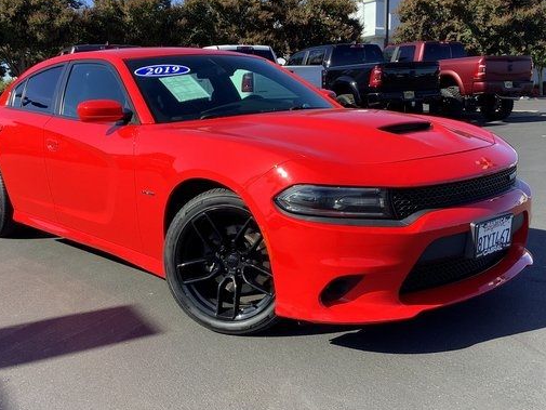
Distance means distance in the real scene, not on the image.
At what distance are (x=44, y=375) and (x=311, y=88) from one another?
112 inches

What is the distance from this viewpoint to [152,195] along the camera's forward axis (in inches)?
144

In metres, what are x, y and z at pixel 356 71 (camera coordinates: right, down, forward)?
(1.89, -3.03, 14.38)

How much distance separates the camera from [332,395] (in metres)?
2.83

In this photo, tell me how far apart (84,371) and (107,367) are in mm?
112

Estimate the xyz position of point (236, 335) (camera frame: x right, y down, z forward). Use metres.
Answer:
(-0.20, 0.72, 3.45)

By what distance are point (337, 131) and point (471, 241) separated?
2.99 feet

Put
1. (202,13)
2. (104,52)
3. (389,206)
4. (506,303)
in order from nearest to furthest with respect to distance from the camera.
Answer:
1. (389,206)
2. (506,303)
3. (104,52)
4. (202,13)

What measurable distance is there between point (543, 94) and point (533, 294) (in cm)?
3353

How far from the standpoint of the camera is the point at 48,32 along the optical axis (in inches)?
812

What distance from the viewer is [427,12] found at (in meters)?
29.3

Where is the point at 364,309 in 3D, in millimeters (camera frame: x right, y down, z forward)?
(435, 497, 2977)

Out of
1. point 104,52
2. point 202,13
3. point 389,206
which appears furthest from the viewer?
point 202,13

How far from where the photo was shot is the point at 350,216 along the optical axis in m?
2.93

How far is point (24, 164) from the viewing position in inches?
194

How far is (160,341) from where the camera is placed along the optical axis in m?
3.42

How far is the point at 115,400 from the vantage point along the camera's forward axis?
2826 millimetres

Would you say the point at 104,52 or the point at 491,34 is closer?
the point at 104,52

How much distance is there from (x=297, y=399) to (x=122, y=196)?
1.78 meters

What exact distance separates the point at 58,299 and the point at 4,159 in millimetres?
1720

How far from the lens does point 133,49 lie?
4.72m

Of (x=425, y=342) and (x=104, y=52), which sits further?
(x=104, y=52)

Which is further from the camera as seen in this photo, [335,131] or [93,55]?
[93,55]
